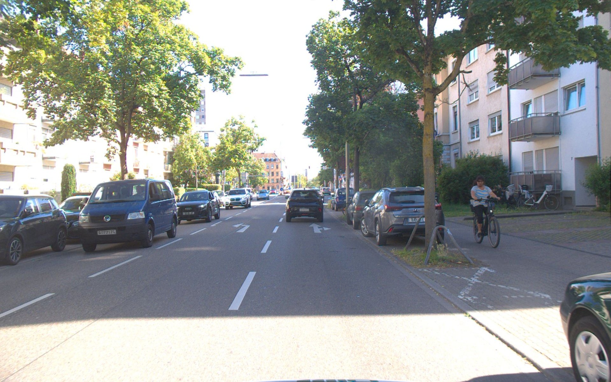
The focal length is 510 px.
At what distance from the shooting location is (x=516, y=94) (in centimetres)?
3087

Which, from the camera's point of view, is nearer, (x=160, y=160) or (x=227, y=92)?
(x=227, y=92)

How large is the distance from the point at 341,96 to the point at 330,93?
67cm

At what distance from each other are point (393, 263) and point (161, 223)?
8.00m

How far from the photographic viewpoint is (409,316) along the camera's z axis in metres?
6.45

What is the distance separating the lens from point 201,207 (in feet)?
83.7

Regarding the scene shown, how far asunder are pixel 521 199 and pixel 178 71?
17195 mm

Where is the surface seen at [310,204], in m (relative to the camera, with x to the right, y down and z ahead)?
(-0.02, 0.74, 23.42)

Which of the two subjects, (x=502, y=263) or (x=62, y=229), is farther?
(x=62, y=229)

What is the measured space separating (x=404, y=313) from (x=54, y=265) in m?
9.15

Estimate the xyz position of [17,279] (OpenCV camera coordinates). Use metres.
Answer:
(-5.80, 1.73, 10.15)

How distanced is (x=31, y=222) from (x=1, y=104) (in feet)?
73.2

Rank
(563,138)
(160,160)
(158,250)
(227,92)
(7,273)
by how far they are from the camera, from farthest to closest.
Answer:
(160,160) → (563,138) → (227,92) → (158,250) → (7,273)

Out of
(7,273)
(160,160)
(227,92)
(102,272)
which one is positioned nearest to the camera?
(102,272)

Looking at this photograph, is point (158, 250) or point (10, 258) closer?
point (10, 258)

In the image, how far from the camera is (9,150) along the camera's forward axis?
3160 cm

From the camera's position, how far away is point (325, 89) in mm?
24678

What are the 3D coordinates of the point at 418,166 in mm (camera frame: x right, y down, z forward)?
(5334, -1014, 25300)

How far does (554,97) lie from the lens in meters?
26.5

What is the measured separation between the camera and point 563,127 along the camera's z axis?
25.5 meters

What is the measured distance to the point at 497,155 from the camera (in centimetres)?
3151

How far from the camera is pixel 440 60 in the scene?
12.1 meters

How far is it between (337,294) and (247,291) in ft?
4.53
